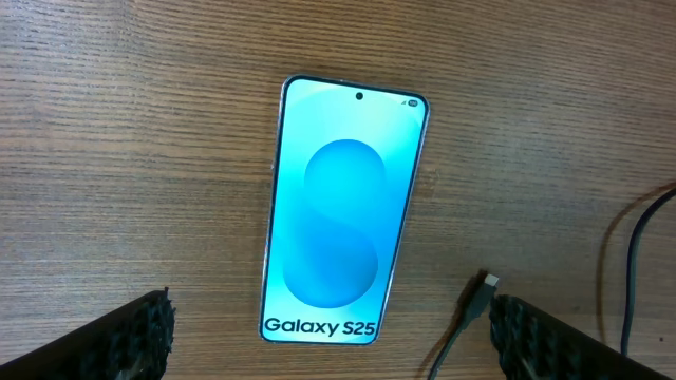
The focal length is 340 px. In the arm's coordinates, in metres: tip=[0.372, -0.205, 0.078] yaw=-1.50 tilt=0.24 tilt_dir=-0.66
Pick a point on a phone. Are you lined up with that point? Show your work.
Phone: at (343, 216)
Going straight down, the gripper lands at: (311, 213)
Error right in the image ≈ 0.017 m
Error up in the image ≈ -0.003 m
Image right, in the arm's axes = (cos(yaw), sin(yaw)) = (cos(-1.50), sin(-1.50)) = (0.071, -0.997)
Image up, in the arm's axes = (-sin(yaw), cos(yaw)) = (0.997, 0.071)
Move = error right · image right + error up · image up = 0.017 · (0.071, -0.997) + (-0.003) · (0.997, 0.071) = (-0.002, -0.017) m
New position = tip + move = (0.372, -0.205) + (-0.002, -0.017) = (0.370, -0.222) m
Distance to move = √((-0.002)² + (-0.017)²) = 0.017 m
Lined up (within 0.02 m)? 0.017 < 0.02, so yes
